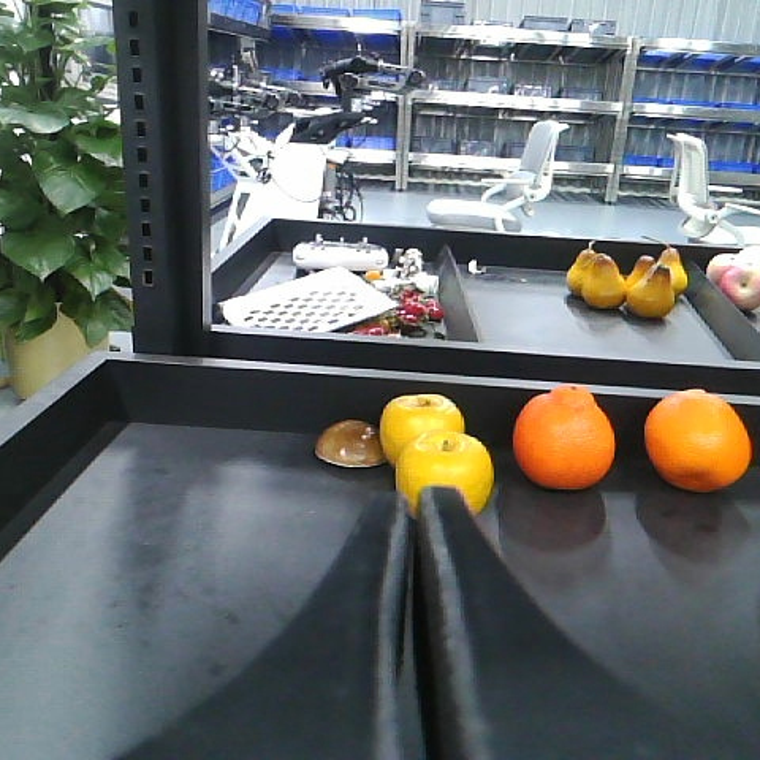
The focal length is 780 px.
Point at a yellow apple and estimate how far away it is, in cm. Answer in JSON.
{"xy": [444, 471], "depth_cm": 63.6}
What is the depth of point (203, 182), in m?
0.82
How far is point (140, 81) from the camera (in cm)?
75.4
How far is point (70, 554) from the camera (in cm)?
58.4
